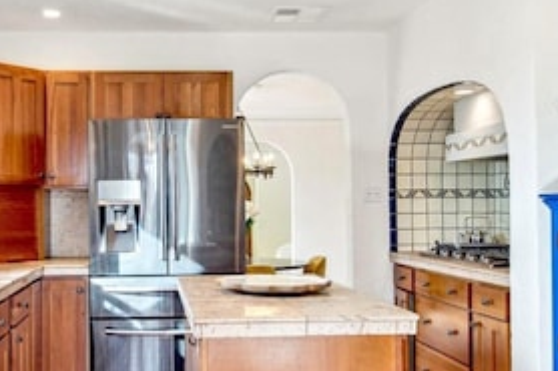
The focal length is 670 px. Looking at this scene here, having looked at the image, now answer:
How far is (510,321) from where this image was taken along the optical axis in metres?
3.35

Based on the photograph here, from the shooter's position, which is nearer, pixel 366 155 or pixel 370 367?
pixel 370 367

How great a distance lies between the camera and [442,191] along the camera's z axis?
5.10 metres

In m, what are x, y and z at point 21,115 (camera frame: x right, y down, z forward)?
(-1.66, -0.45, 4.15)

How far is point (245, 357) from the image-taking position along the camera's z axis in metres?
2.01

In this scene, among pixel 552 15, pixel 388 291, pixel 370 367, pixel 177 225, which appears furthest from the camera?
pixel 388 291

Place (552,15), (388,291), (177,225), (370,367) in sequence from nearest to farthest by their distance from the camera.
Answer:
(370,367), (552,15), (177,225), (388,291)

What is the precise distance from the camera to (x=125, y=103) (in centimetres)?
445

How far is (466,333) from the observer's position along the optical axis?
150 inches

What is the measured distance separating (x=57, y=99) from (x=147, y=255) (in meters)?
1.31

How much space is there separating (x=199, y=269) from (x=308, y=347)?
6.58ft

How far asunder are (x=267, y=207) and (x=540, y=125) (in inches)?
267

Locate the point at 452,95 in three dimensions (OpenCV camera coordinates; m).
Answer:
(1.15, -0.60, 4.79)

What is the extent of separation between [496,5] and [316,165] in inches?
232

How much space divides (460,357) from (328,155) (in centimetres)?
577

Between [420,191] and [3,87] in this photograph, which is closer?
[3,87]

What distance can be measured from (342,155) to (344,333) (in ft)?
24.8

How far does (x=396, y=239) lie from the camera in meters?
4.95

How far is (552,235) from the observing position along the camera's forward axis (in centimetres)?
304

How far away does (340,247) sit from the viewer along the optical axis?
368 inches

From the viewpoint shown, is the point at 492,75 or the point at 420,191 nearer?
the point at 492,75

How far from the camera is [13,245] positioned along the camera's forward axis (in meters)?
4.18

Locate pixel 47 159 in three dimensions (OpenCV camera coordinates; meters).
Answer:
(-1.57, -0.18, 4.34)
